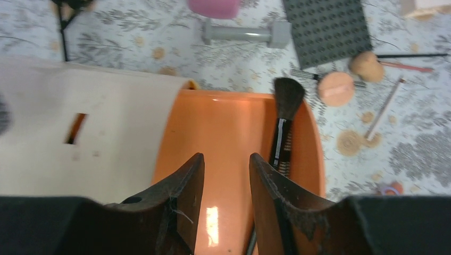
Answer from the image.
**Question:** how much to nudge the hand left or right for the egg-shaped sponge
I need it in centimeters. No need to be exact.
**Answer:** Right by 22 cm.

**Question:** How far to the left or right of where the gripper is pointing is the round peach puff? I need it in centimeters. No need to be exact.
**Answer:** Right by 18 cm.

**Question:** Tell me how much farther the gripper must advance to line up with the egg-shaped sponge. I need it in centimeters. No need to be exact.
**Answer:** 23 cm.

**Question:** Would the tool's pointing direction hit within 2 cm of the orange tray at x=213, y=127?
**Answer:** No.

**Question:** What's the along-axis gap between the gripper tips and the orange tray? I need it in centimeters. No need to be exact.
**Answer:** 6 cm.

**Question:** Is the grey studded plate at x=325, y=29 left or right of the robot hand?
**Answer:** Right.

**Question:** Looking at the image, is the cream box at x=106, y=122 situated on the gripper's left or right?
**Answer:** Left.

